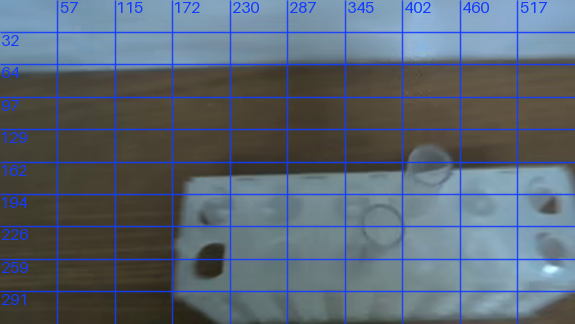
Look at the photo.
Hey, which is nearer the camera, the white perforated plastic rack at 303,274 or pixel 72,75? the white perforated plastic rack at 303,274
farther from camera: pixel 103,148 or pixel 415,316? pixel 103,148
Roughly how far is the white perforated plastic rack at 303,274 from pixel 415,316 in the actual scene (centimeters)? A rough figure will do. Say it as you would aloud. ten centimetres
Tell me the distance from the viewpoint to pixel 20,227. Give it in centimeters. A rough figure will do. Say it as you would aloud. thirty-two centimetres
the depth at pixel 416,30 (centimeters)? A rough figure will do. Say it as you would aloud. thirty-three centimetres
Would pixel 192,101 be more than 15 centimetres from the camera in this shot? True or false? true
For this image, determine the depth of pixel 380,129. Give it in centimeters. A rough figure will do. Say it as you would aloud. thirty-three centimetres
